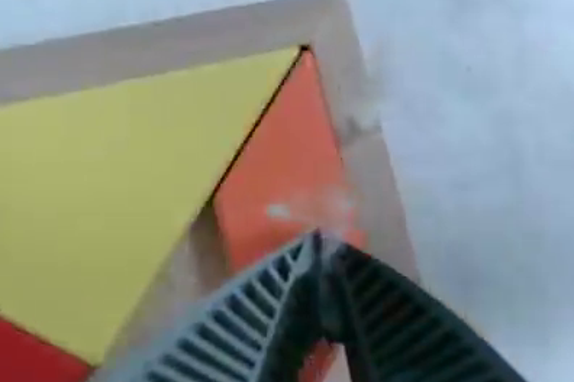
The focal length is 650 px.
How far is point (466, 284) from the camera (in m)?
0.138
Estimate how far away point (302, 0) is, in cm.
12.8
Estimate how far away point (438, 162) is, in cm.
13.9
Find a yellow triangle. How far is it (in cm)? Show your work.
Position in the image: (45, 209)
Opposite edges: (83, 91), (128, 314)
Apparent span = √((128 - 83)² + (314 - 91)²) = 227 px
Real span ≈ 4.0 cm
Distance from the camera = focal length × real span / apparent span = 650 × 4.0 / 227 = 11.5 cm
